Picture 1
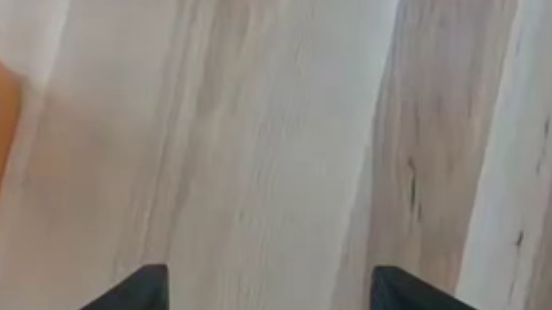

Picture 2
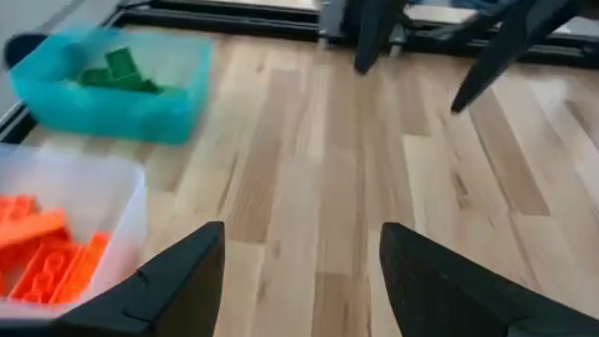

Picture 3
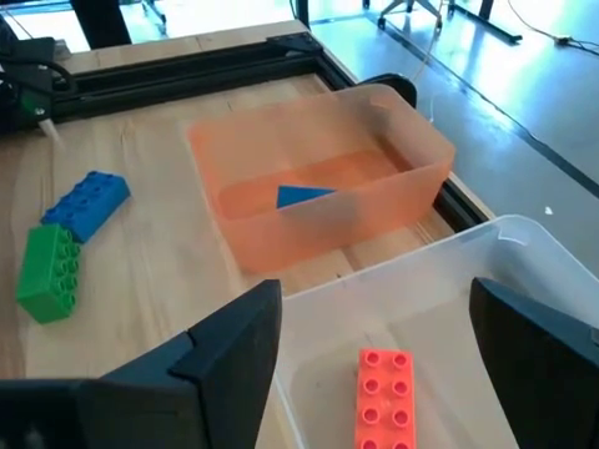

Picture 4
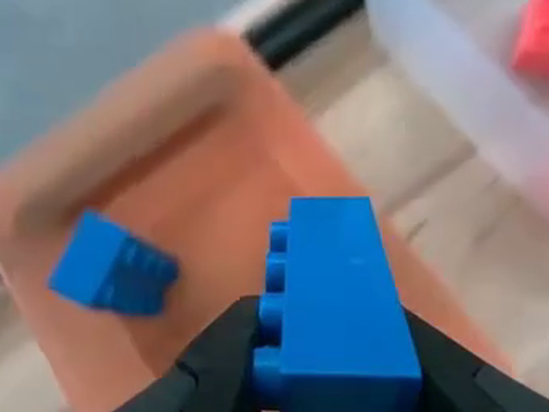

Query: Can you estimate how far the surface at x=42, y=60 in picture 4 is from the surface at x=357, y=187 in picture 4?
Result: 123.4 cm
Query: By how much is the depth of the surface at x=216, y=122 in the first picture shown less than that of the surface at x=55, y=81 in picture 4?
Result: 95.8 cm
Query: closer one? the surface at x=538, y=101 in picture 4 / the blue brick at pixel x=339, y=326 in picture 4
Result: the blue brick at pixel x=339, y=326 in picture 4
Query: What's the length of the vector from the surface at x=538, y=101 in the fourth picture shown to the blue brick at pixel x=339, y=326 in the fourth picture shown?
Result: 21.8 cm
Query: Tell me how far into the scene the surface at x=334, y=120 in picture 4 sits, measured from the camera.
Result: 26.5 cm
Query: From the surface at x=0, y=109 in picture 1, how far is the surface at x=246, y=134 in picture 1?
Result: 9.9 cm
